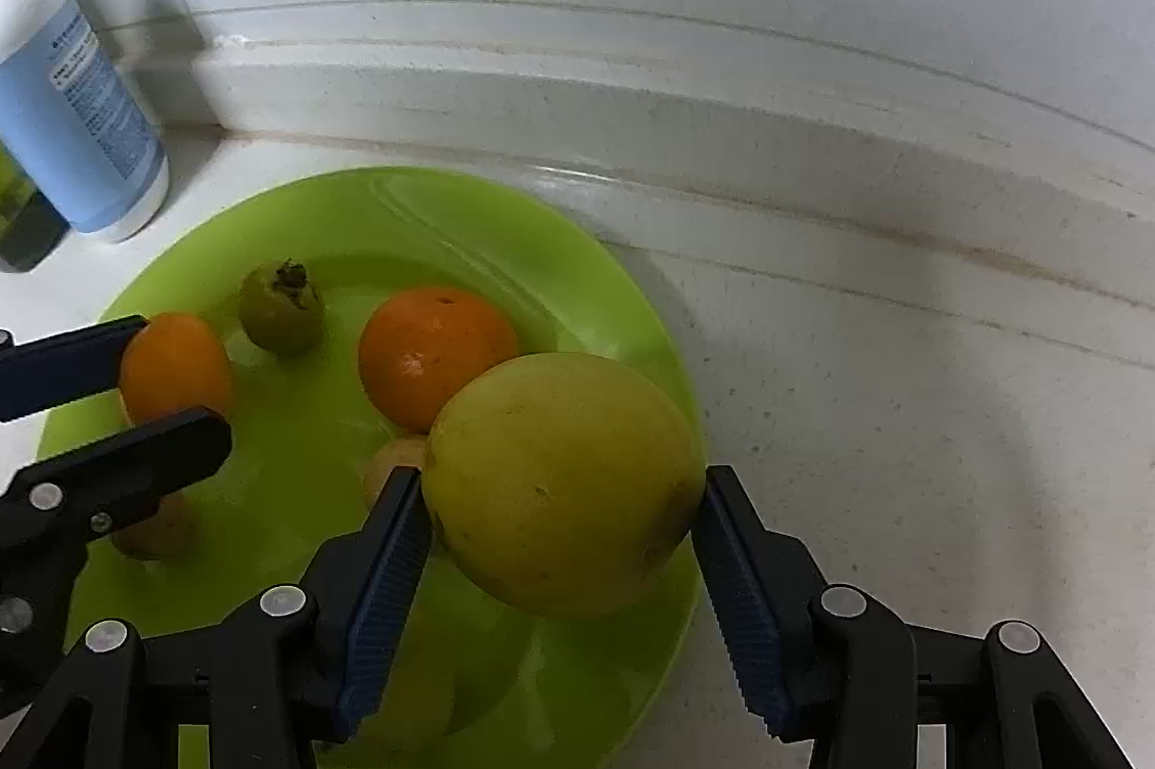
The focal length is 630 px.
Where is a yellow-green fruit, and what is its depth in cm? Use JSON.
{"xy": [566, 476], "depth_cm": 9.5}
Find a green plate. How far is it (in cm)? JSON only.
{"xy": [549, 697], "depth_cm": 12.5}
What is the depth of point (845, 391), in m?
0.178
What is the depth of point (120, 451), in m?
0.105
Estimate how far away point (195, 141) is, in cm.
27.8
